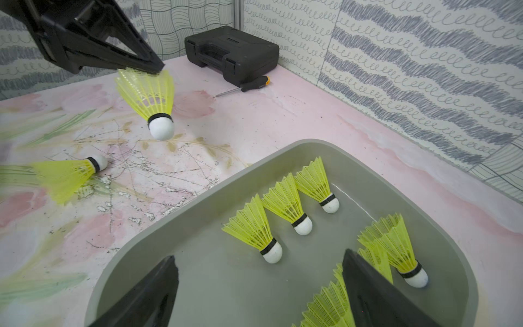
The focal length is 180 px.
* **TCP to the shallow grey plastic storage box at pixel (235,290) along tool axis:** 7cm
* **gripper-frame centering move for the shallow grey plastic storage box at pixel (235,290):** 3cm left / 14cm down
